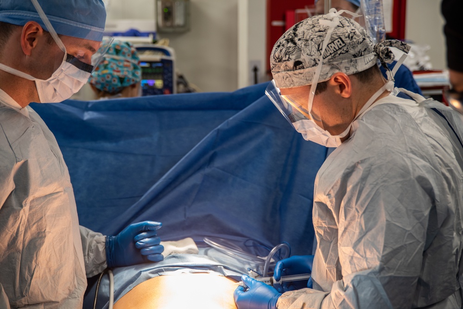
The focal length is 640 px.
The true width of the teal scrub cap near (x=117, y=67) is 21.7 centimeters.
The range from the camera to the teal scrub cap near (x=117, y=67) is 270.4 centimeters.
